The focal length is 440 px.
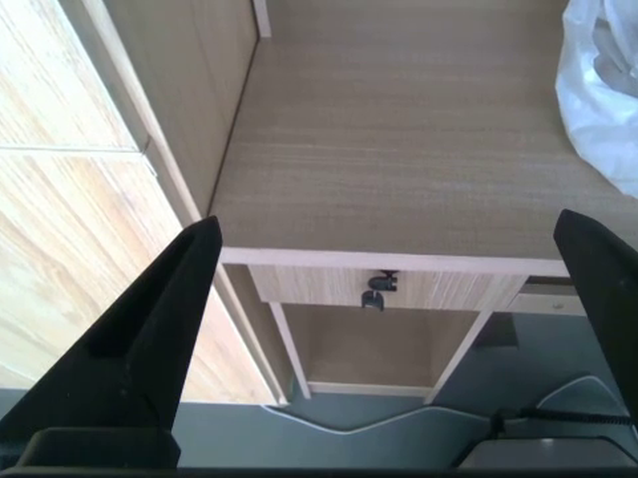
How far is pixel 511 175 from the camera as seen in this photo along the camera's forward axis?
43.0cm

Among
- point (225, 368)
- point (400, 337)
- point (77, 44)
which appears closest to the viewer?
point (77, 44)

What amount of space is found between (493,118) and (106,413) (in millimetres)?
490

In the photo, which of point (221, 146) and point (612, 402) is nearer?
point (221, 146)

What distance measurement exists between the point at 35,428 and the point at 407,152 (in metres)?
0.42

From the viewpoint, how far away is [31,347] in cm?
71.1

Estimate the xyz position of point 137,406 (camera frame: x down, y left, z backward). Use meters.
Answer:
(0.032, 0.034, -0.085)

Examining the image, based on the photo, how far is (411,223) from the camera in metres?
0.40

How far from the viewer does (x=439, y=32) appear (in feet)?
1.88

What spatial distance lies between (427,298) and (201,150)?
0.28m

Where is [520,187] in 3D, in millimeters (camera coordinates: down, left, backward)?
(-50, -200, -421)

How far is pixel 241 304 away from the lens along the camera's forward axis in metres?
0.55

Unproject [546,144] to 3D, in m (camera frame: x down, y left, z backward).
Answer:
(-0.101, -0.244, -0.454)

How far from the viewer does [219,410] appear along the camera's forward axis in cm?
99.5

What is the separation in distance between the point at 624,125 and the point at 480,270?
19.1 centimetres

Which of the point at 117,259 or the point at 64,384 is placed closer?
the point at 64,384

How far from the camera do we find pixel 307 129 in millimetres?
476

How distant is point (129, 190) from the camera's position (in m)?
0.35

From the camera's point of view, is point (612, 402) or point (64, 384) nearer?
point (64, 384)

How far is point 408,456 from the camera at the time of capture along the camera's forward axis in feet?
3.03

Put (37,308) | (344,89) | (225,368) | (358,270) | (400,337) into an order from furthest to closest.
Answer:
1. (400,337)
2. (225,368)
3. (37,308)
4. (344,89)
5. (358,270)

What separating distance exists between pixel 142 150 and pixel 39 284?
0.951 ft

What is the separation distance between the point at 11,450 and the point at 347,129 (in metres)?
0.44
